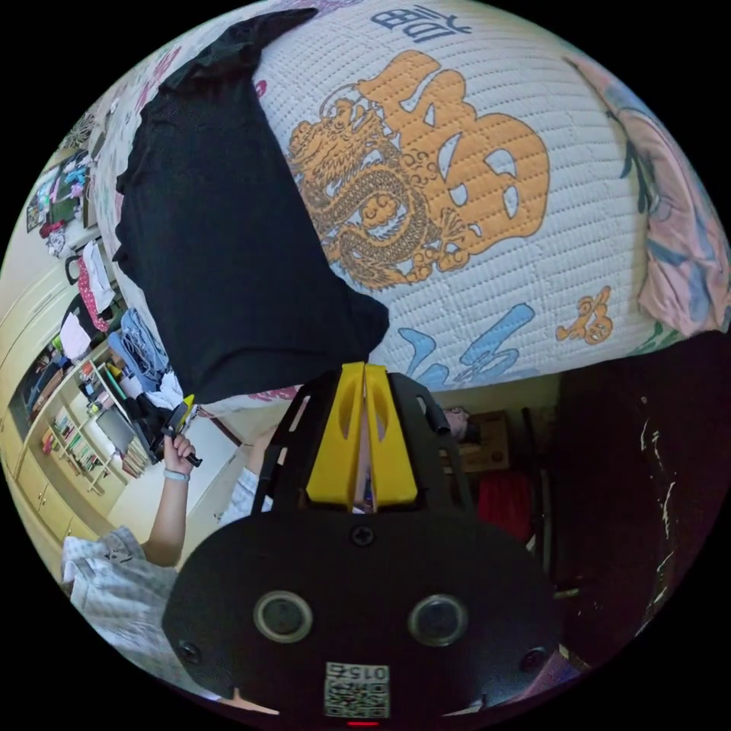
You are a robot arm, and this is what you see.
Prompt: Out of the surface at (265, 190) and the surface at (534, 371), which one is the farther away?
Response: surface at (534, 371)

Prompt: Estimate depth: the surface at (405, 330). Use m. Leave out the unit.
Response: 0.184

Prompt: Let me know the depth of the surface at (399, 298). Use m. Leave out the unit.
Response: 0.168

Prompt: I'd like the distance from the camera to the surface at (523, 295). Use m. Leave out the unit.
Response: 0.127

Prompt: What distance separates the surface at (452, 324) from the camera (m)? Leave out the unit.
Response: 0.164

